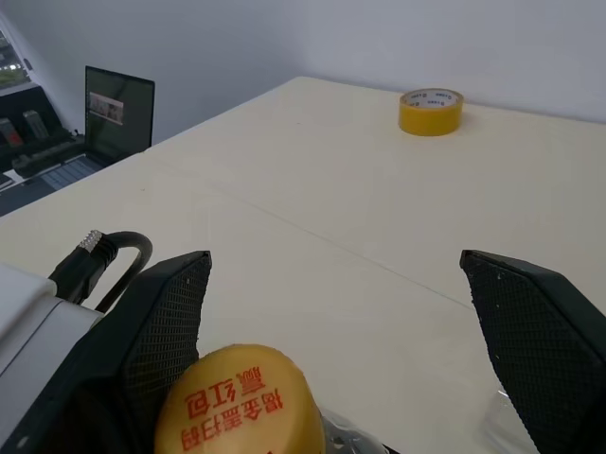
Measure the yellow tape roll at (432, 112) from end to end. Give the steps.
Actual size ≈ 8.0 cm
Edges: (400, 112), (461, 112)
Apparent size = 461 - 400 = 61 px
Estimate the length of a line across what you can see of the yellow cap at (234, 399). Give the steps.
Actual size ≈ 2.6 cm
Edges: (167, 399), (312, 399)
Apparent size = 312 - 167 = 145 px
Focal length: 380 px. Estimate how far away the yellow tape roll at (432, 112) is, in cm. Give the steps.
Depth = focal length · actual size / apparent size = 380 · 8.0 / 61 = 49.8 cm
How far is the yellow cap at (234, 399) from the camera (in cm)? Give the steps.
Depth = focal length · actual size / apparent size = 380 · 2.6 / 145 = 6.8 cm
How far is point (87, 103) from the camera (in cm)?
89.5
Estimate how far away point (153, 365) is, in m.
0.064
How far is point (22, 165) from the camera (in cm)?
88.9
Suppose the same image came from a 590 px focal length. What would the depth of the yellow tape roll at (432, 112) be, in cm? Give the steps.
Depth = focal length · actual size / apparent size = 590 · 8.0 / 61 = 77.4 cm
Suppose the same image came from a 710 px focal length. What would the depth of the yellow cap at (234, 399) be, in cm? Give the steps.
Depth = focal length · actual size / apparent size = 710 · 2.6 / 145 = 12.7 cm
